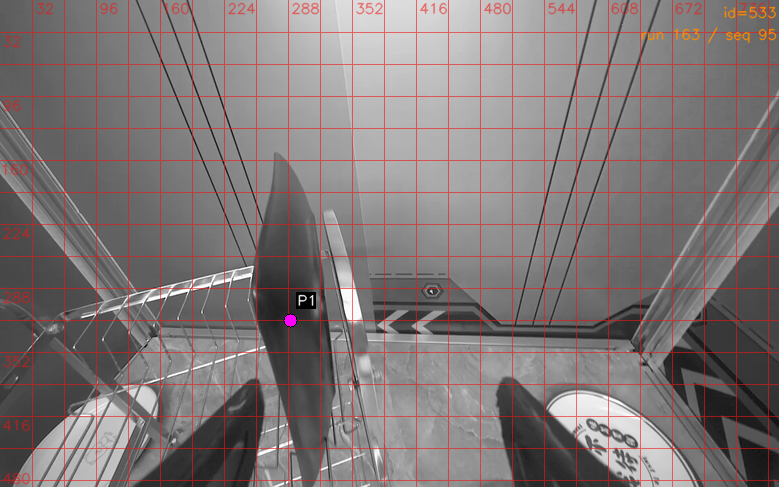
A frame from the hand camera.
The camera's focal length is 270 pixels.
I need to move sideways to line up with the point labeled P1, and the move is 3.7 cm to the left.
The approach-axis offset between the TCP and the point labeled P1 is 2.9 cm.
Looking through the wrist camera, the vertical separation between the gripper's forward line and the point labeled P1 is 0.4 cm up.
